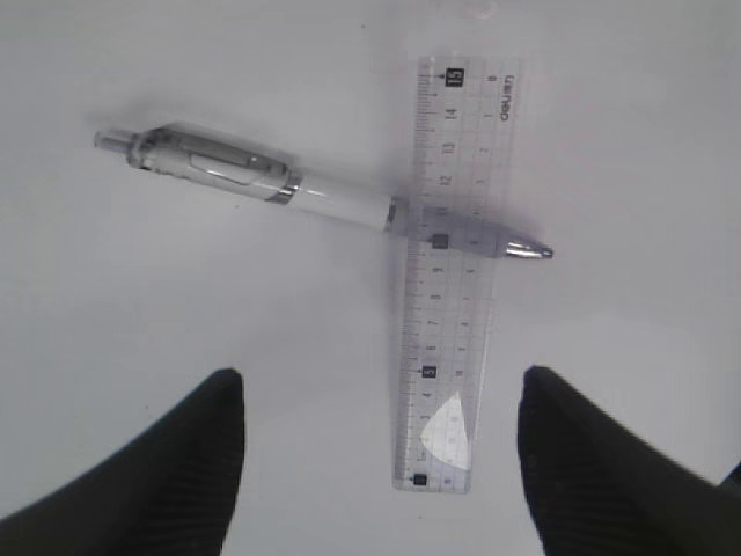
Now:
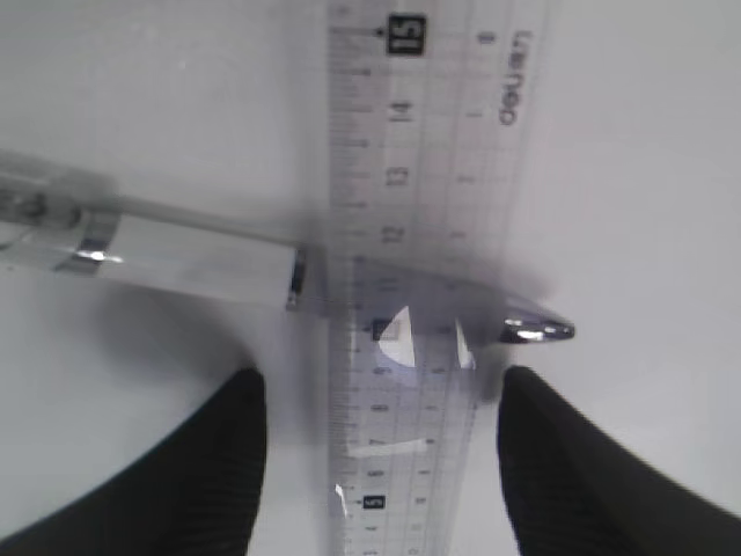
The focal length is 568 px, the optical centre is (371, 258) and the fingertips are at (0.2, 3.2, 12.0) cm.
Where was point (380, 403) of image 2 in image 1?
[436, 293]
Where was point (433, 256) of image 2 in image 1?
[466, 193]
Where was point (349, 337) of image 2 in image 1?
[418, 245]
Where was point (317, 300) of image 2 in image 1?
[402, 224]
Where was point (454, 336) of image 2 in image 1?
[479, 249]
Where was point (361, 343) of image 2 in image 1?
[426, 250]
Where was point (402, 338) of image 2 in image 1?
[449, 249]
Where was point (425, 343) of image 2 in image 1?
[462, 253]
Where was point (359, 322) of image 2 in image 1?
[425, 235]
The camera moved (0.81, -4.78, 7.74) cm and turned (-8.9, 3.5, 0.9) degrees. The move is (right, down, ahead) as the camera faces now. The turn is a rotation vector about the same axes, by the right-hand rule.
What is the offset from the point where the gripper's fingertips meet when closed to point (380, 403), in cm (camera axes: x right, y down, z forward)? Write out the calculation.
Same point in image 1: (436, 293)
Lens distortion: small
Without the rotation = (436, 293) rotated by (8.9, -3.5, -0.9) degrees = (401, 204)
Parallax in y = 204 - 403 = -199 px
Pixels from centre = 204 - 258 = -54 px
Depth = (focal length × move down - pixels from centre × move ahead) / parallax = (568 × (-4.78) - (-54) × 7.74) / (-199) = (-2715.04 - (-417.96)) / (-199) = -2297.08 / (-199) = 11.5 cm
Right of the camera = (x - centre x) × depth / focal length = (380 - 371) × 11.5 / 568 = 0.2 cm
Down from the camera = (y - centre y) × depth / focal length = (403 - 258) × 11.5 / 568 = 2.9 cm
From the fingertips = (right, down, depth) - fingertips = (0.2, 2.9, 11.5) - (0.2, 3.2, 12.0) = (0.0, -0.3, -0.5) cm
Between the fingers? yes
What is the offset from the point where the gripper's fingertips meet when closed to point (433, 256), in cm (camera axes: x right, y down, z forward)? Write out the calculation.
Same point in image 1: (466, 193)
Lens distortion: small
Without the rotation = (466, 193) rotated by (8.9, -3.5, -0.9) degrees = (431, 101)
Parallax in y = 101 - 256 = -155 px
Pixels from centre = 101 - 258 = -157 px
Depth = (focal length × move down - pixels from centre × move ahead) / parallax = (568 × (-4.78) - (-157) × 7.74) / (-155) = (-2715.04 - (-1215.18)) / (-155) = -1499.86 / (-155) = 9.7 cm
Right of the camera = (x - centre x) × depth / focal length = (433 - 371) × 9.7 / 568 = 1.1 cm
Down from the camera = (y - centre y) × depth / focal length = (256 - 258) × 9.7 / 568 = 0.0 cm
From the fingertips = (right, down, depth) - fingertips = (1.1, 0.0, 9.7) - (0.2, 3.2, 12.0) = (0.9, -3.2, -2.3) cm
Between the fingers? no
